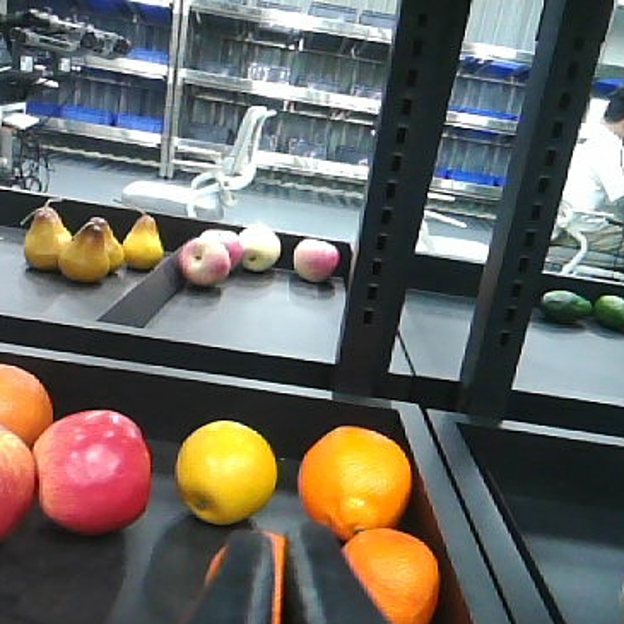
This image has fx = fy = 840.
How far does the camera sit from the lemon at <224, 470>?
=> 666 mm.
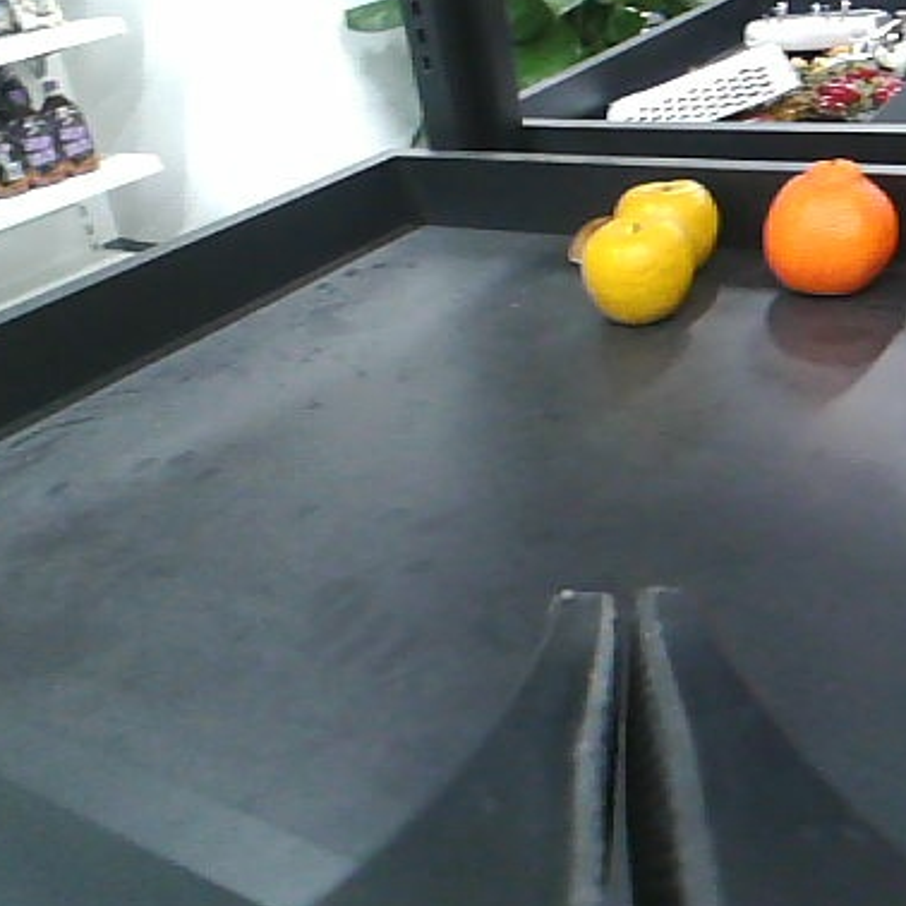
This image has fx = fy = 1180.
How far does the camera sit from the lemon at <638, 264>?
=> 854 mm.
